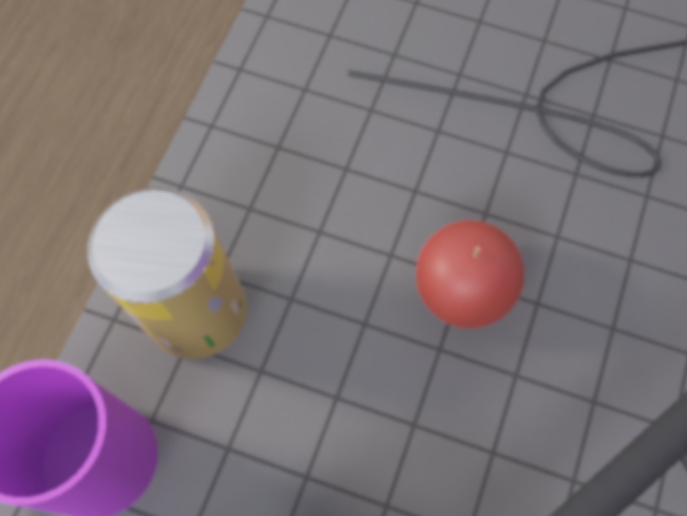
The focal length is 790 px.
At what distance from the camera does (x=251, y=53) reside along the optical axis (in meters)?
0.617

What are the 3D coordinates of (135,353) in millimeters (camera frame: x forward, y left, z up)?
(531, 136, -62)

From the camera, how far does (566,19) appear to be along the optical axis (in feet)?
2.029

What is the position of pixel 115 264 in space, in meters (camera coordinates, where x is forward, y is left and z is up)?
(0.422, 0.118, -0.003)

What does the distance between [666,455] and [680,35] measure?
14.66 inches

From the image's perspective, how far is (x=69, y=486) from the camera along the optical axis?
1.309ft

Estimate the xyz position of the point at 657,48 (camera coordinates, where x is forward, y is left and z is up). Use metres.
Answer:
(0.600, -0.242, 0.162)

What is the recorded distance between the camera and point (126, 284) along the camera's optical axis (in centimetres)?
41.8

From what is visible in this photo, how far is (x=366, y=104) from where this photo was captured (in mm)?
596

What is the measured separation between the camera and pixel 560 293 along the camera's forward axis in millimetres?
533

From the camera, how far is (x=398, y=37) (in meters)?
0.618

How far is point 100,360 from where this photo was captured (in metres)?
0.530

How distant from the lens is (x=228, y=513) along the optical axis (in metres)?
0.490
